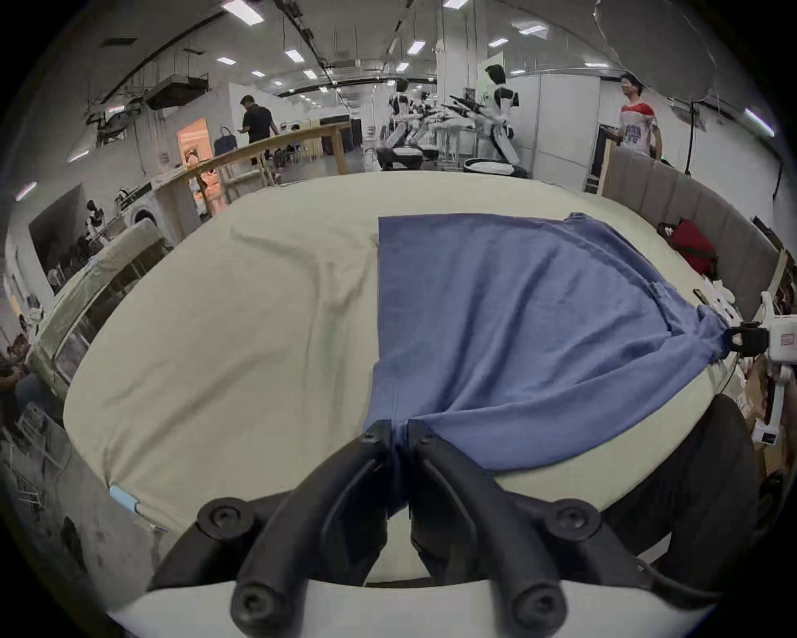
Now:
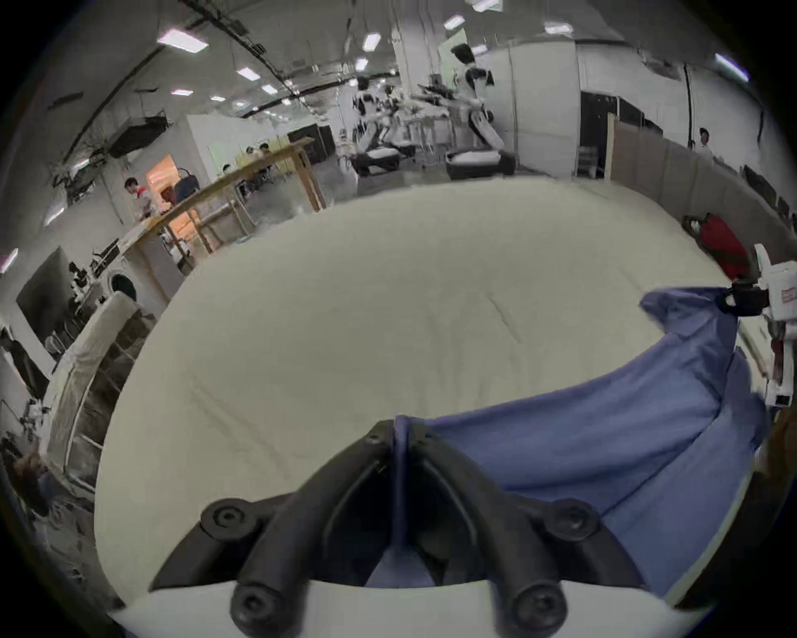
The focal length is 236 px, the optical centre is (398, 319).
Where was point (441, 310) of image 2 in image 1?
[434, 215]
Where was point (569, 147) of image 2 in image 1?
[580, 173]
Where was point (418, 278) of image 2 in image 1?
[422, 204]
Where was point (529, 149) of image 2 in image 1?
[542, 169]
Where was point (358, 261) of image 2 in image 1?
[382, 196]
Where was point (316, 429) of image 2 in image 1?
[346, 246]
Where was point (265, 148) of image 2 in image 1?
[296, 128]
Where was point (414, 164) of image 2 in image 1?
[434, 167]
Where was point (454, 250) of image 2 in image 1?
[450, 198]
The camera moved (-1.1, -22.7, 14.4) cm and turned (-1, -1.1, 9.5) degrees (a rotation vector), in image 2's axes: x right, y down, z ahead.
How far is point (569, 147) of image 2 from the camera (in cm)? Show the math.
Match in image 1: (580, 173)
Lens distortion: too large to triangulate
Depth by eye ≈ 166.2 cm
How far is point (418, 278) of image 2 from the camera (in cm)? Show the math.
Match in image 1: (422, 204)
Lens distortion: too large to triangulate
Depth by eye ≈ 37.6 cm
